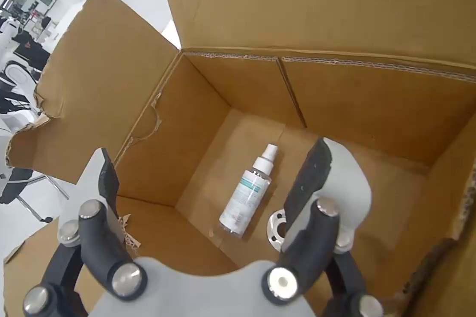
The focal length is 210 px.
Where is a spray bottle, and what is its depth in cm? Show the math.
Position in the image: (247, 197)
Edges: (239, 181), (264, 194)
Size in pixels = √((264 − 239)² + (194 − 181)²) = 28 px
Real size ≈ 3.9 cm
Distance = focal length × real size / size in pixels = 210 × 3.9 / 28 = 29.2 cm
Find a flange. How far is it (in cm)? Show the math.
Position in the image: (276, 224)
Edges: (273, 247), (277, 211)
Size in pixels = √((277 − 273)² + (247 − 211)²) = 36 px
Real size ≈ 4.7 cm
Distance = focal length × real size / size in pixels = 210 × 4.7 / 36 = 27.4 cm
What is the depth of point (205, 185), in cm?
36.2
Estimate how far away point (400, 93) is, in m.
0.146
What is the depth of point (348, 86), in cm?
17.2
